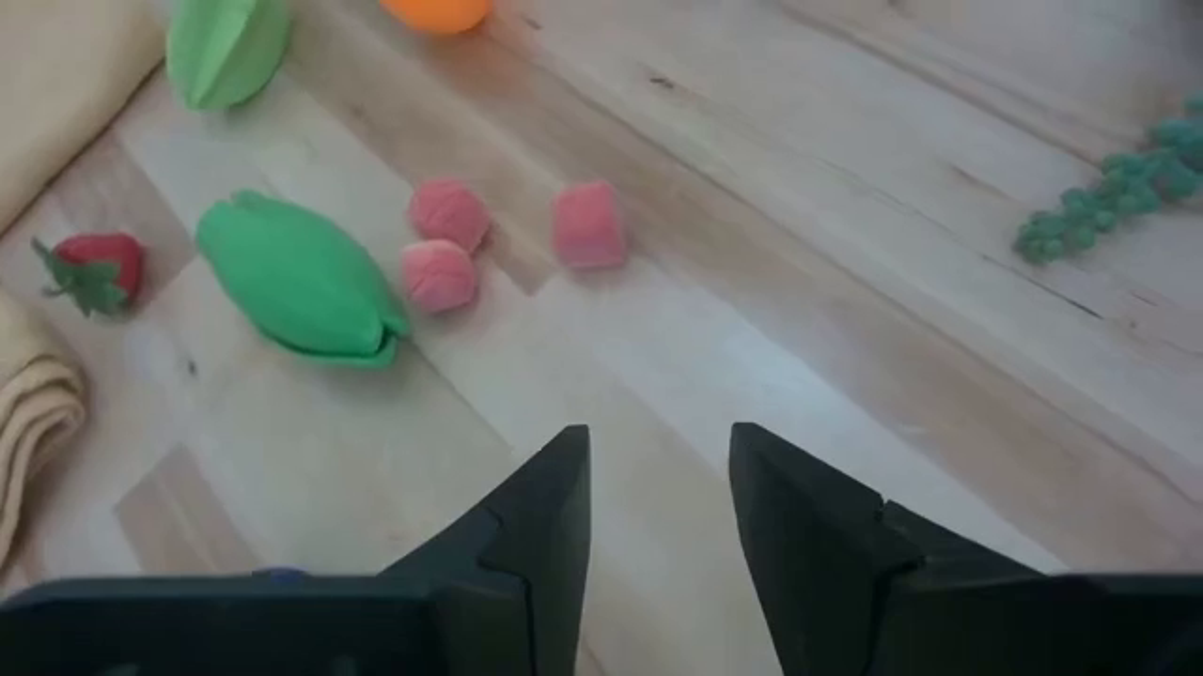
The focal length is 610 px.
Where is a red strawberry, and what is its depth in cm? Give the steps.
Pixel: (94, 261)
Edge pixels: (86, 235), (90, 312)
Size in the image = √((90 − 86)² + (312 − 235)²) = 77 px
Real size ≈ 3.4 cm
Depth = focal length × real size ÷ size in the image = 610 × 3.4 ÷ 77 = 26.9 cm
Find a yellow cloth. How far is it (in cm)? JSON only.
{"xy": [40, 376], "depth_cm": 24.9}
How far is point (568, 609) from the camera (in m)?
0.081
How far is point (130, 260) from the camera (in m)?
0.275
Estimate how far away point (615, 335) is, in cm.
21.7
